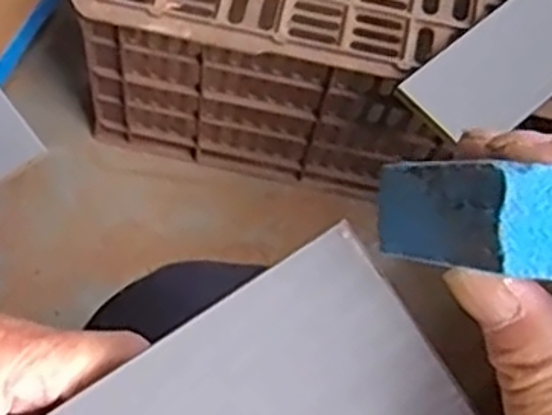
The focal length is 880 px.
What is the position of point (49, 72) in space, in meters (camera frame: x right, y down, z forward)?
(-0.257, -0.153, 0.971)

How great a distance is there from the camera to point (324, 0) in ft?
2.409

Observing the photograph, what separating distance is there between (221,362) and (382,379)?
4.7cm

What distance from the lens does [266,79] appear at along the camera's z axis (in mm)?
776

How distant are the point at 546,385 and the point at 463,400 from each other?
3.7cm

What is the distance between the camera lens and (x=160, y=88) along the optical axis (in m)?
0.814

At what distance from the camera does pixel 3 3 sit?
0.803m

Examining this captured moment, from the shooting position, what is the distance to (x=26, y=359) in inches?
10.33

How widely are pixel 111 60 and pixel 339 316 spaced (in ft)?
1.881

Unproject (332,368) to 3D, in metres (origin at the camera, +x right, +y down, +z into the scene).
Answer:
(0.016, 0.046, 0.258)

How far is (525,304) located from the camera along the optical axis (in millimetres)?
219

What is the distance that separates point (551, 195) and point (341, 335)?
0.086 m

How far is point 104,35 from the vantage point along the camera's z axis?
74.6 cm

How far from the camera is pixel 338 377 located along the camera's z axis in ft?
0.846

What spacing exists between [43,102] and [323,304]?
72.6 centimetres

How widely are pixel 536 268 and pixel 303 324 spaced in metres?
0.084

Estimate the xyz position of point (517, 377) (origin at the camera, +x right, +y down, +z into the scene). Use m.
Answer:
(0.058, 0.041, 0.221)

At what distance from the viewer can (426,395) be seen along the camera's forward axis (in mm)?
253
